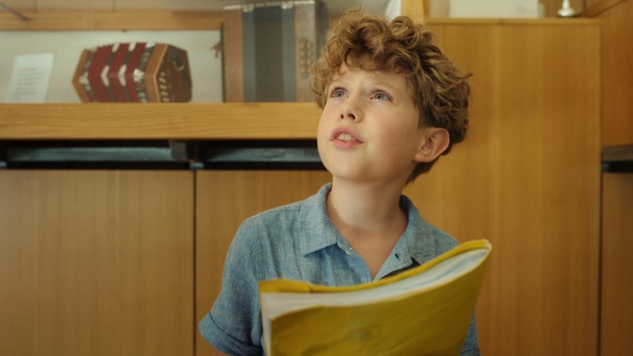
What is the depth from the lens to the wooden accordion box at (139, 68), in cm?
132.4
